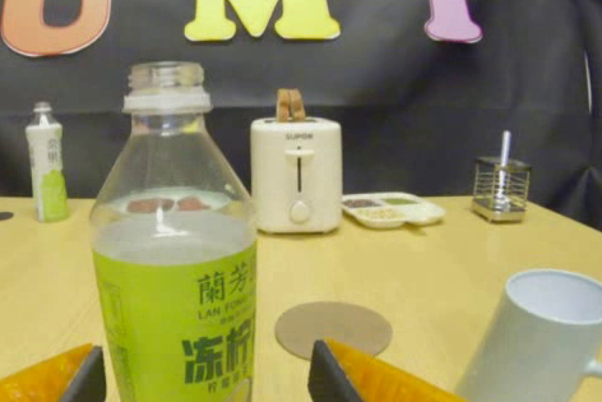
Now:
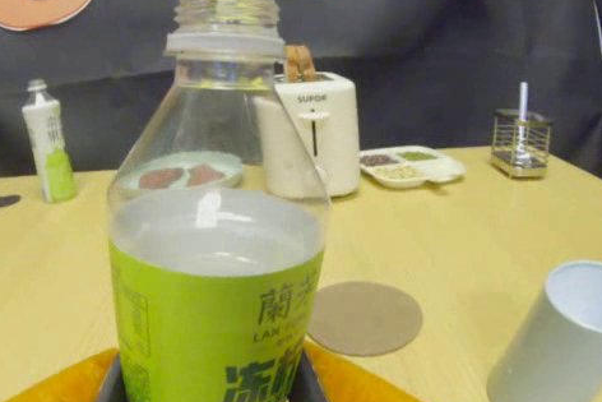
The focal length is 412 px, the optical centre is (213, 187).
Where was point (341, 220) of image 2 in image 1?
[319, 252]
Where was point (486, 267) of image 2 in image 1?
[458, 295]
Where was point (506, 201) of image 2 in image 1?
[484, 241]
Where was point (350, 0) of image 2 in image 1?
[344, 51]
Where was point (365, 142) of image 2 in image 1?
[349, 184]
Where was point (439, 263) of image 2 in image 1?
[411, 290]
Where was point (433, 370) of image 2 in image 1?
hidden
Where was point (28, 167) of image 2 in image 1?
[24, 187]
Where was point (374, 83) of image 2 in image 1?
[363, 133]
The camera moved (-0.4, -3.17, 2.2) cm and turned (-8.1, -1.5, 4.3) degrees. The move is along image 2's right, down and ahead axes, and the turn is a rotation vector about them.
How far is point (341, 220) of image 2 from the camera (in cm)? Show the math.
Same point in image 1: (319, 252)
Lens distortion: too large to triangulate
Depth ≈ 43.6 cm
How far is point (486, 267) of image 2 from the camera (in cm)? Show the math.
Same point in image 1: (458, 295)
Lens distortion: too large to triangulate
Depth ≈ 30.9 cm
